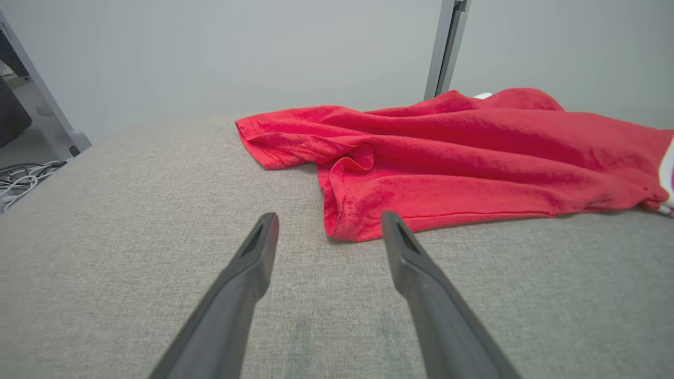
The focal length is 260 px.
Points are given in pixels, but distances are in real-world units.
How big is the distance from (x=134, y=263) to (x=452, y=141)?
0.29 metres

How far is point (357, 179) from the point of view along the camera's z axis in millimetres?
229

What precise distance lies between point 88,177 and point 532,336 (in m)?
0.42

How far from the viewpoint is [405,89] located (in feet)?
2.20

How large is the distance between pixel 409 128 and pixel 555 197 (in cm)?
13.6

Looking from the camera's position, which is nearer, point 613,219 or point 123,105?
point 613,219

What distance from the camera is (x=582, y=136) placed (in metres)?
0.22

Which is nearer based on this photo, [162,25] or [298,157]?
[298,157]

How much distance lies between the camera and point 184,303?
0.521 feet

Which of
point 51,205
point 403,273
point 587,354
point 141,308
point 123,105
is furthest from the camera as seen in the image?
point 123,105

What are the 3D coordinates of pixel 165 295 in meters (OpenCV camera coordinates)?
(-0.111, 0.062, 0.163)

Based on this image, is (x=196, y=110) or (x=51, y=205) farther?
(x=196, y=110)

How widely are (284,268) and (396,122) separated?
18.6cm

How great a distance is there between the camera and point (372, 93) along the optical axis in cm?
67.1

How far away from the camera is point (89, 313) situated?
0.510ft

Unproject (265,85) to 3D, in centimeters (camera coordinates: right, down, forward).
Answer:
(-18.0, -29.0, 64.3)

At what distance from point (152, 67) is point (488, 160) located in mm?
748

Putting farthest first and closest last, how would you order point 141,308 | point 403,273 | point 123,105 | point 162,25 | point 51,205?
point 123,105, point 162,25, point 51,205, point 141,308, point 403,273

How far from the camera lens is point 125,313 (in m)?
0.15

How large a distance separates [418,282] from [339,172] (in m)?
0.16

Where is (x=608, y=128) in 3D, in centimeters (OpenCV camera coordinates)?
(25.9, -6.8, 23.3)

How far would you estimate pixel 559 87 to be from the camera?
2.225 ft

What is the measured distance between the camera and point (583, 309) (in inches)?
5.83
